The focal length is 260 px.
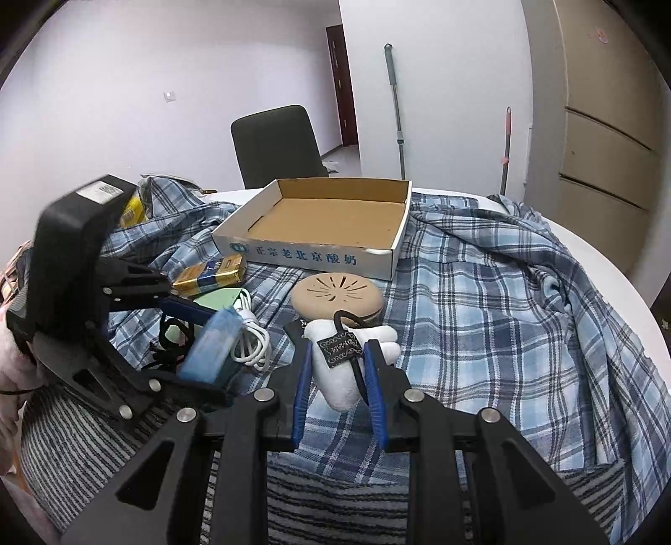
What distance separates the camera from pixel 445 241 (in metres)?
0.311

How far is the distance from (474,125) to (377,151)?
0.569m

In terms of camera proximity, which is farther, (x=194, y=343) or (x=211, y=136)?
(x=211, y=136)

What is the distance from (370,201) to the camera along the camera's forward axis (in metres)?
0.404

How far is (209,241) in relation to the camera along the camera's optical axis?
368 mm

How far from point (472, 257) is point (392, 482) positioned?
0.834ft

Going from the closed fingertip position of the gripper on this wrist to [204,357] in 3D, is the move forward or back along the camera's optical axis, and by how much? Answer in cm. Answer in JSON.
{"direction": "forward", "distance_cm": 3.1}

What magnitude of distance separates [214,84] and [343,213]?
7.244ft

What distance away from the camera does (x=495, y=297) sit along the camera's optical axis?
0.226m

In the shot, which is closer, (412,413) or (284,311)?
(412,413)

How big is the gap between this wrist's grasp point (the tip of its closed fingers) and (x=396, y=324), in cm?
10.9

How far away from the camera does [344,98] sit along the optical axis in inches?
131.77

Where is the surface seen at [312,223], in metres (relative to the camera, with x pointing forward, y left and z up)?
(0.376, 0.032, 0.084)

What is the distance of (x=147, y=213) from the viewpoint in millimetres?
390

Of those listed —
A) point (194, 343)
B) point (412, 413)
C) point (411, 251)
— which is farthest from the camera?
point (411, 251)

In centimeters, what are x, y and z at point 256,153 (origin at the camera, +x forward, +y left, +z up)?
(102.0, 34.7, 56.9)

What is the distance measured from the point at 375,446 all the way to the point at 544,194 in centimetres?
114.3

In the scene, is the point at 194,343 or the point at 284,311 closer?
the point at 194,343

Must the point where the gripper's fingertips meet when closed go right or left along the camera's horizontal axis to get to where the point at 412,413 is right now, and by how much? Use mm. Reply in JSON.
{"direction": "right", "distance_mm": 24}

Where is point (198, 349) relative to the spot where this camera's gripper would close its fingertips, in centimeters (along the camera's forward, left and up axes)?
(3.4, 9.9, -1.4)

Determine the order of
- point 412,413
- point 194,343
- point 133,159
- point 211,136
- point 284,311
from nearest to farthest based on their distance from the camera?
point 412,413 → point 194,343 → point 284,311 → point 133,159 → point 211,136

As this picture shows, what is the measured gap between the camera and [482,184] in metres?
1.162

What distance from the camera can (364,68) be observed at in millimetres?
1005

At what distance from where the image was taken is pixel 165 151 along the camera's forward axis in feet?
4.591

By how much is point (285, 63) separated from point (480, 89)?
2.483 meters

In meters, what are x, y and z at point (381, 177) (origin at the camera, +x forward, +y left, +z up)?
(1.406, -0.277, 0.599)

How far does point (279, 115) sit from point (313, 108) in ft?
8.636
